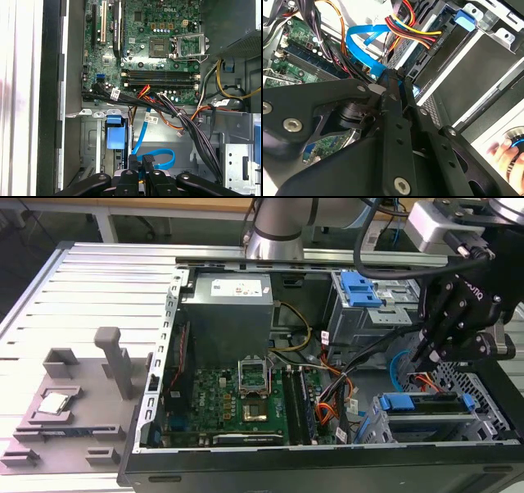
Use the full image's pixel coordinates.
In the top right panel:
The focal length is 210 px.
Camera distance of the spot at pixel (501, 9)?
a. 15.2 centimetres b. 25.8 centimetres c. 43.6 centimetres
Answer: a
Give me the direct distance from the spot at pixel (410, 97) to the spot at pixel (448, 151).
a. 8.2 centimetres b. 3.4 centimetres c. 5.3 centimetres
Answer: c
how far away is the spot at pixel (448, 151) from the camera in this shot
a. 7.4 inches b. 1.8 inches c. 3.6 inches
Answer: c
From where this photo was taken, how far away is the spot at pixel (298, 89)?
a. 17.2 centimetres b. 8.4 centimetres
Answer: b
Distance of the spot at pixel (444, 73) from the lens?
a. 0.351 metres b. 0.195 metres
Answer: b
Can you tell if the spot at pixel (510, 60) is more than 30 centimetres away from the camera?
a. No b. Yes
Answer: a
